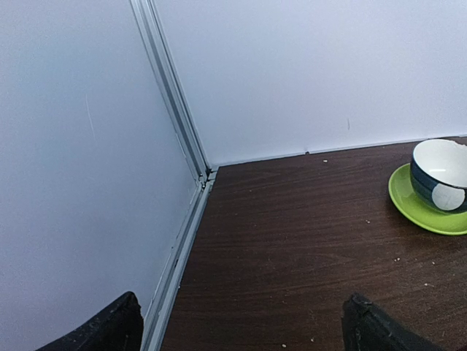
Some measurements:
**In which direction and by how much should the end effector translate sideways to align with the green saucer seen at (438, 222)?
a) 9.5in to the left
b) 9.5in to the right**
b

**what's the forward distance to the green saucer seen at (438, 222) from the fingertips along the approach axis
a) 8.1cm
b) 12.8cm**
b

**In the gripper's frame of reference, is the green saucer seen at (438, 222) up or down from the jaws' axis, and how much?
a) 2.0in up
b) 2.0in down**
b

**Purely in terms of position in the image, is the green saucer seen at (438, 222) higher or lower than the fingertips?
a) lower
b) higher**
b

